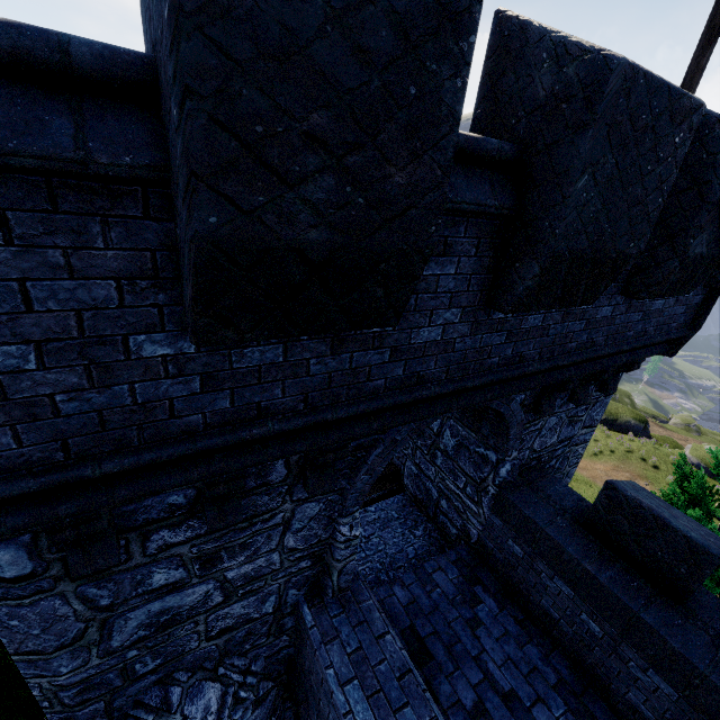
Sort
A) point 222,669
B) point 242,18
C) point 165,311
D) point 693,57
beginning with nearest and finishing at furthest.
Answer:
point 242,18
point 165,311
point 222,669
point 693,57

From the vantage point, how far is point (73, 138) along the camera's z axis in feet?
5.00

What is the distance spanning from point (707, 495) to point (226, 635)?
10923mm

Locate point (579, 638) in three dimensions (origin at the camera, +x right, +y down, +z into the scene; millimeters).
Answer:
(3246, 4109, 5312)

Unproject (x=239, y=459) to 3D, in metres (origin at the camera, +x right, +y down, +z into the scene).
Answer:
(-0.96, 0.79, 2.85)

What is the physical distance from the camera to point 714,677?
400 cm

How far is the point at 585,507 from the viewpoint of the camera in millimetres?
6070

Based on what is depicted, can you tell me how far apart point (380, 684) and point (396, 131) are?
17.7 feet

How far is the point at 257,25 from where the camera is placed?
4.24ft

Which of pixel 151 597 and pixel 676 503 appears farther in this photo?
pixel 676 503

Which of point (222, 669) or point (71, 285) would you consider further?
point (222, 669)

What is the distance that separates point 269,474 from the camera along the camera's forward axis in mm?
3635

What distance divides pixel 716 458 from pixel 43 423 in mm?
12628

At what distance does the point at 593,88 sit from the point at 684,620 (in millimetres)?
6085

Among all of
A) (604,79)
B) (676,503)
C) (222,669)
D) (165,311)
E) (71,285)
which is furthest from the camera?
(676,503)

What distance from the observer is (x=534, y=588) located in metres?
5.89

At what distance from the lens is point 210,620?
4.18m

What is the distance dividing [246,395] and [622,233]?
133 inches

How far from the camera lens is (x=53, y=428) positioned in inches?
79.3

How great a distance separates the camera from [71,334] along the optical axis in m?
1.86

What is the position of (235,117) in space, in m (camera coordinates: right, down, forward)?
(-0.48, -0.93, 1.38)

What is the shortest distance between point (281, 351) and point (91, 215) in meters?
1.26

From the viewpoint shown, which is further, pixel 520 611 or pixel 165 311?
pixel 520 611
